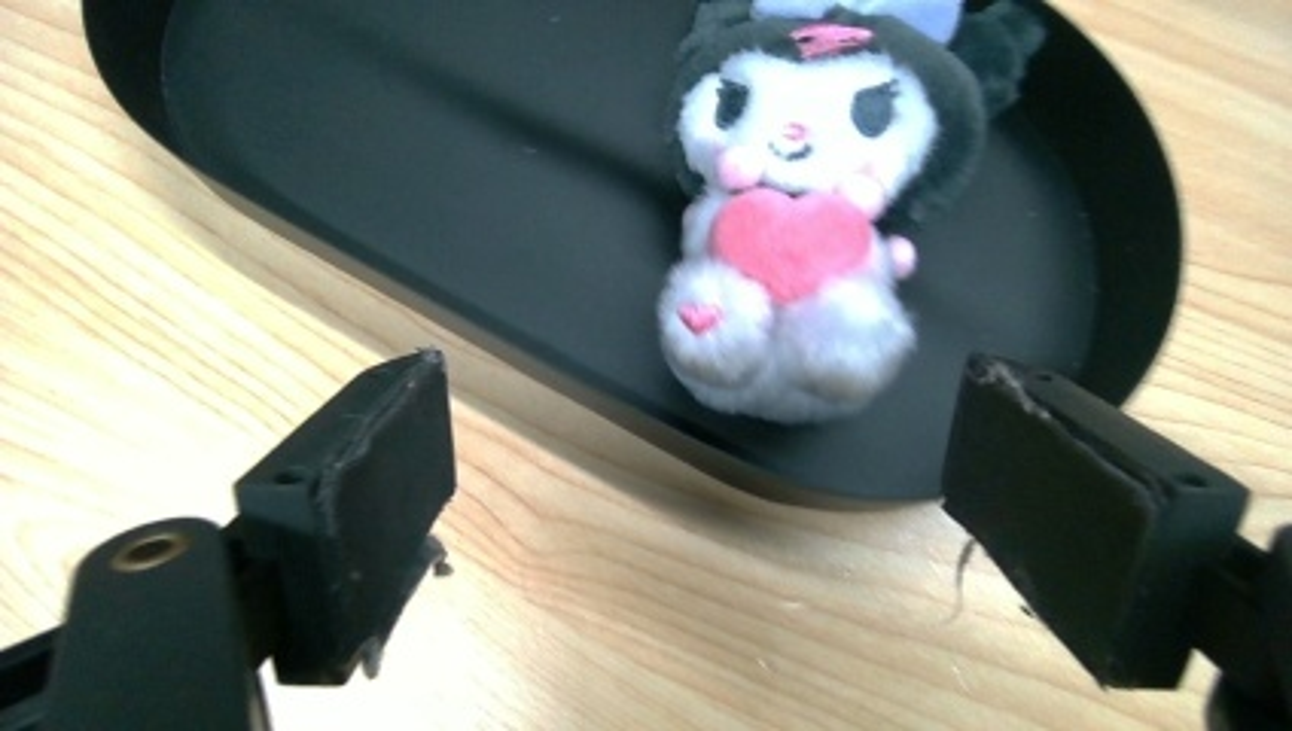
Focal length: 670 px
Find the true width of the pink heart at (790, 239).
0.03 m.
